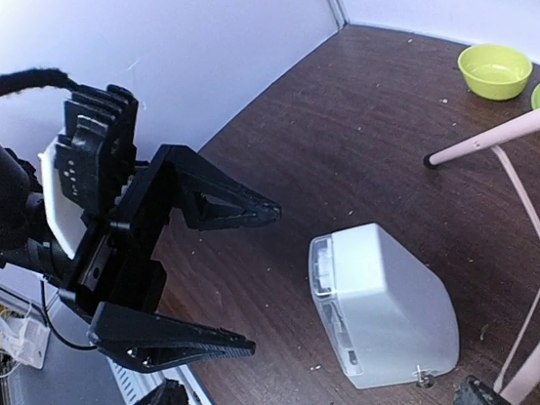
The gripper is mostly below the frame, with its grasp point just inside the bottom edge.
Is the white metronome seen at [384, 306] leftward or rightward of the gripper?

Right.

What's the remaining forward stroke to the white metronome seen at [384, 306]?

Around 6.6 centimetres.

